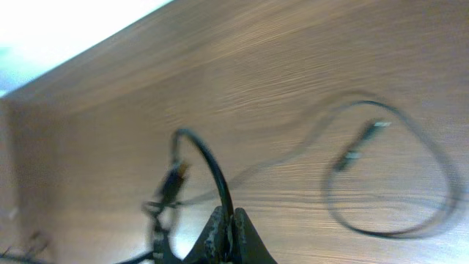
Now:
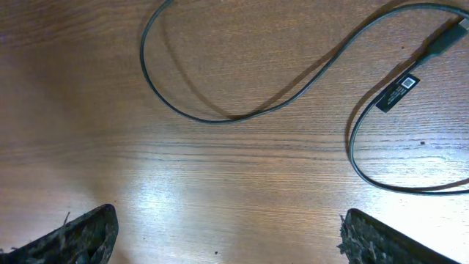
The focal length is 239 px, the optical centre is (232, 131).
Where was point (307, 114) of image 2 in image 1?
[298, 175]
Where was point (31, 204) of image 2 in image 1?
[109, 245]
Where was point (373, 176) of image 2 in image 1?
[350, 222]
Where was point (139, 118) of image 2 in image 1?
[194, 178]
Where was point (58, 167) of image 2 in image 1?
[135, 214]
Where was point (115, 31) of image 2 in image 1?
[187, 125]
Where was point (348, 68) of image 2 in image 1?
[319, 146]
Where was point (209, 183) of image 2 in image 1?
hidden
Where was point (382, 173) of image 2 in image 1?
[356, 220]
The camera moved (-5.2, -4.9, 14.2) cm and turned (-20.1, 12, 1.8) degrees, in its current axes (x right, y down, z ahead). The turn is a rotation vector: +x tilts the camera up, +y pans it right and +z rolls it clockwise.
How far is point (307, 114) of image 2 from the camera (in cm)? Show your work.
In image 1: (298, 175)
Lens distortion: small
With the camera's turn undone = (298, 175) rotated by (20.1, -12, -1.8) degrees = (246, 89)
Parallax in x = 246 − 307 = -61 px
Pixels from centre = 246 − 232 = 14 px
Depth = (focal length × move right − pixels from centre × move ahead) / parallax = (239 × (-5.2) − 14 × 14.2) / (-61) = (-1242.8 − 198.8) / (-61) = -1441.6 / (-61) = 23.6 cm
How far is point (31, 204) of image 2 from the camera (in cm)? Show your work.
In image 1: (109, 245)
Lens distortion: small
With the camera's turn undone = (109, 245) rotated by (20.1, -12, -1.8) degrees = (58, 166)
Parallax in y = 166 − 204 = -38 px
Pixels from centre = 166 − 131 = 35 px
Depth = (focal length × move down − pixels from centre × move ahead) / parallax = (239 × (-4.9) − 35 × 14.2) / (-38) = (-1171.1 − 497) / (-38) = -1668.1 / (-38) = 43.9 cm
